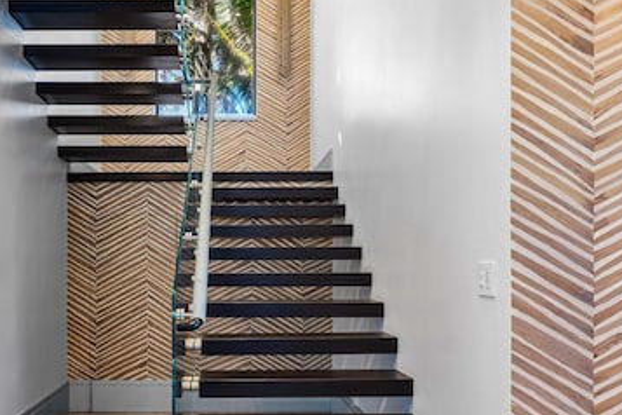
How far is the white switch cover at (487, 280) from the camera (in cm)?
261.9
